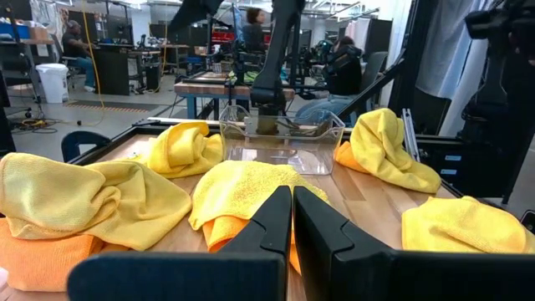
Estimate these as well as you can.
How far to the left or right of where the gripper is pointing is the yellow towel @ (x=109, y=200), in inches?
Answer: 8.2 to the left
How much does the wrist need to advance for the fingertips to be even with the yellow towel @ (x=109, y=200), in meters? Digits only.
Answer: 0.194
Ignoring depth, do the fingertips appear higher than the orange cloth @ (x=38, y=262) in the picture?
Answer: yes
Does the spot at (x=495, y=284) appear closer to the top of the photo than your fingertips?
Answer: no
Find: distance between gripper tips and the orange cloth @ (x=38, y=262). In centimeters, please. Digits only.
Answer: 29.5
